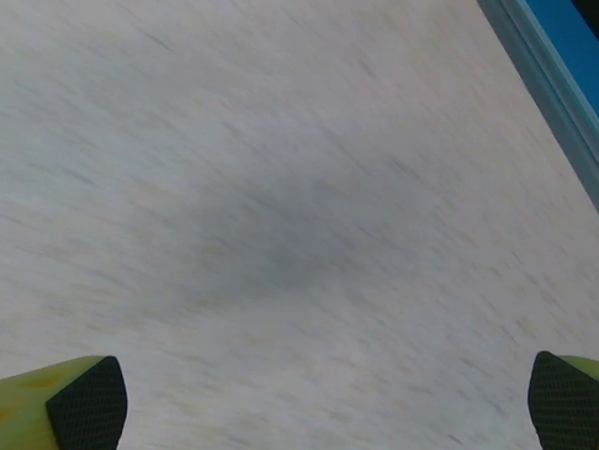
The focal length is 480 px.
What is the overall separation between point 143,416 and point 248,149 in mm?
150

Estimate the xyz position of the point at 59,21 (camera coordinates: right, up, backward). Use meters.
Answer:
(-0.154, 0.130, -0.308)

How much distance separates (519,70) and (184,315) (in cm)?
29.6

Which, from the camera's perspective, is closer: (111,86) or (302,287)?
(302,287)

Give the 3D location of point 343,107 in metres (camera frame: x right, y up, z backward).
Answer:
(0.028, 0.075, -0.306)

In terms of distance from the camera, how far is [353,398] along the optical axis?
9.22 inches

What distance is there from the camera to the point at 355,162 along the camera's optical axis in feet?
0.952

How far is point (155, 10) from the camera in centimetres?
32.1

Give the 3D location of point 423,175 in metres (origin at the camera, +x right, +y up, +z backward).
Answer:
(0.076, 0.030, -0.292)

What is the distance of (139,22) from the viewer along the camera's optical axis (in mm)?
316

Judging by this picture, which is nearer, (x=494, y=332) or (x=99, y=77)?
(x=494, y=332)

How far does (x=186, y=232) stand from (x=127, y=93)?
0.100m

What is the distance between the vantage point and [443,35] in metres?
0.347

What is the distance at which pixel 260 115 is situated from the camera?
296mm

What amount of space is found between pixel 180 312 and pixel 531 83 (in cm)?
29.6

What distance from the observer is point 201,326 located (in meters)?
0.240

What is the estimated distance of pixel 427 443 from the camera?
9.04 inches

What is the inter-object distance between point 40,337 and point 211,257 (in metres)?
0.086

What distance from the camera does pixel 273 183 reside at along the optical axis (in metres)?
0.278

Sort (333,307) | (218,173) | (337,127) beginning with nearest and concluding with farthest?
(333,307) < (218,173) < (337,127)

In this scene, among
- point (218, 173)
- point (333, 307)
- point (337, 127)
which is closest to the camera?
point (333, 307)

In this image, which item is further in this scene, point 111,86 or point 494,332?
point 111,86

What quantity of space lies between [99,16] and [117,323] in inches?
8.02
